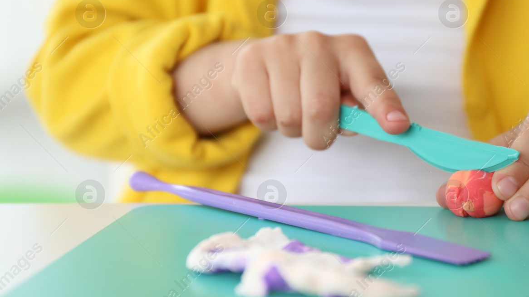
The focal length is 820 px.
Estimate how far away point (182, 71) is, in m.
0.418
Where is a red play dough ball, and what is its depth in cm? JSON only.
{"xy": [472, 194], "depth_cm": 33.0}
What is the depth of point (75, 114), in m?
0.440
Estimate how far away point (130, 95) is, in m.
0.422
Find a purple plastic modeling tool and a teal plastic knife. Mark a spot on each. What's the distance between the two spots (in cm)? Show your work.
Purple plastic modeling tool: at (318, 223), depth ≈ 30.6 cm
Teal plastic knife: at (433, 144), depth ≈ 32.0 cm
Gap in the image plane ≈ 5.3 cm
Depth gap = 32.0 − 30.6 = 1.4 cm
Total distance = √(gap in the image plane² + depth gap²) = √(5.3² + 1.4²) = 5.5 cm
